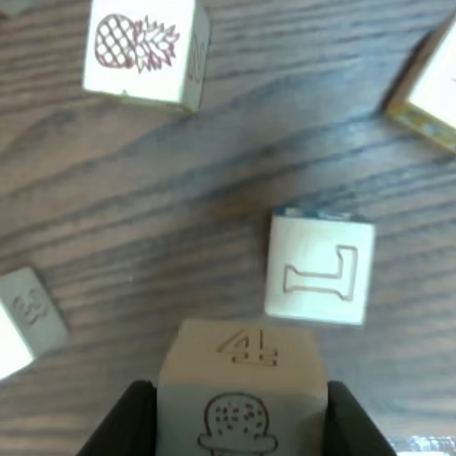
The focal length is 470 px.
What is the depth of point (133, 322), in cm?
17.8
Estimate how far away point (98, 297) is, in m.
0.177
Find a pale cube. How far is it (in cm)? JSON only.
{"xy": [242, 386], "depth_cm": 7.9}
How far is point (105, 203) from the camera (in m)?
0.171
